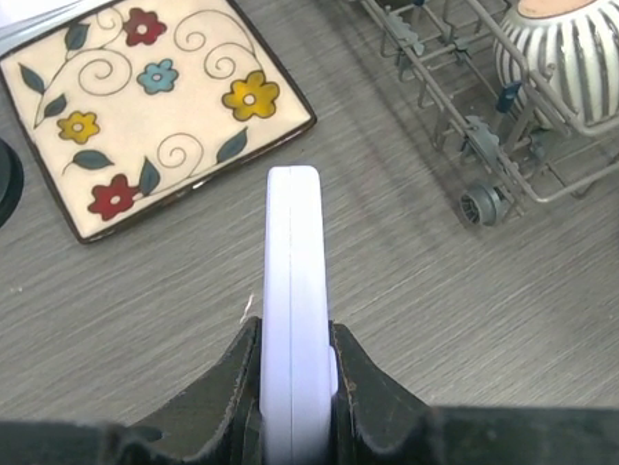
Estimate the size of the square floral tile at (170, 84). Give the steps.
Real span ~ 20.7 cm
Edge pixels: (36, 155), (259, 38)
Span in the image = sqrt((259 - 36)**2 + (155 - 38)**2) = 252 px
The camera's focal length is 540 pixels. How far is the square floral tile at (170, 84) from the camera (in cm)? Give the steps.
Distance from the camera = focal length * real span / span in the image = 540 * 20.7 / 252 = 44.4 cm
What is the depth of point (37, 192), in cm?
43.9
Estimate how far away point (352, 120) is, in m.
0.46
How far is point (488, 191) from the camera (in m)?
0.38
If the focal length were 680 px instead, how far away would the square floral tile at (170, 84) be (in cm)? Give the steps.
Distance from the camera = focal length * real span / span in the image = 680 * 20.7 / 252 = 55.9 cm
